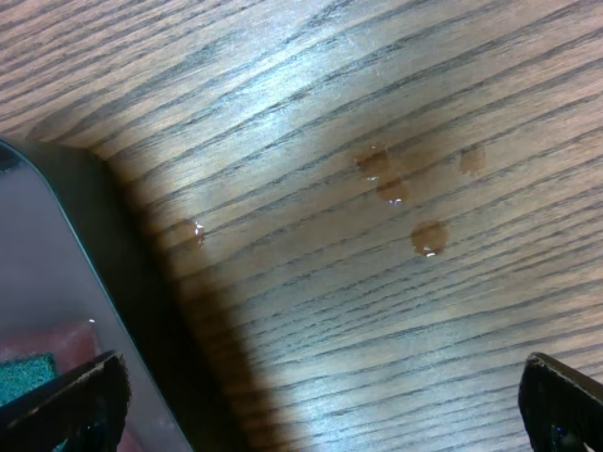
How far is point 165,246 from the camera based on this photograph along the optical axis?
0.156m

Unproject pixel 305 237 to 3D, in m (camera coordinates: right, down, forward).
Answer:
(0.002, 0.004, 0.151)

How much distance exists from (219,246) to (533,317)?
0.122 metres

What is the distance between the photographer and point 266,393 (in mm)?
169

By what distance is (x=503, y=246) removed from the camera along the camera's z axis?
0.145 m

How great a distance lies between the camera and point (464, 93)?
133 millimetres

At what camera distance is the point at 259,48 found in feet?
0.444

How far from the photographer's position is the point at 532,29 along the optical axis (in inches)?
4.98

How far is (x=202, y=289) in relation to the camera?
6.28 inches

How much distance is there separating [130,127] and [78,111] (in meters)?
0.019

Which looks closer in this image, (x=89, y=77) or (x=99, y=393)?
(x=99, y=393)

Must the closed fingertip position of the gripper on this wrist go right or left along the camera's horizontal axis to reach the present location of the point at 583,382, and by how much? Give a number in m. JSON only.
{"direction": "right", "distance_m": 0.048}

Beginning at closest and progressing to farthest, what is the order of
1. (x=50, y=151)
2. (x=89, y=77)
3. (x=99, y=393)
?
(x=99, y=393)
(x=50, y=151)
(x=89, y=77)

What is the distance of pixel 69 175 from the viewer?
0.123m

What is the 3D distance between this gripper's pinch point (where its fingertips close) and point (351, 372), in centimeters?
7.5

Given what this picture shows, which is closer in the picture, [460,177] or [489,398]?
[460,177]

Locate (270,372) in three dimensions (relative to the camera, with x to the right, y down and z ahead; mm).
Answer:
(-12, 60, 167)

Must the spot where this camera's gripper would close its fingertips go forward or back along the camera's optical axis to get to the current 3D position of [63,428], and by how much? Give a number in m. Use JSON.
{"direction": "back", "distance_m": 0.020}

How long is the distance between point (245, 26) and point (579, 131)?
0.386ft

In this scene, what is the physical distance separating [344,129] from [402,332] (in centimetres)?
8.0

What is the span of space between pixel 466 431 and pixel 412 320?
2.24 inches

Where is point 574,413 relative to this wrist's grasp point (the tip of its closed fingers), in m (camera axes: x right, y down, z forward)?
(0.046, 0.000, -0.022)

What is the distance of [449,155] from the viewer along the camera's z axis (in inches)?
5.46

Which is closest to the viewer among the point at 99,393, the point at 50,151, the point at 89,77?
the point at 99,393

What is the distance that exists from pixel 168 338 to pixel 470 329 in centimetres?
11.2

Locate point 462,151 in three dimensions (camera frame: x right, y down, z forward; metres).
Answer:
(0.056, -0.026, 0.138)
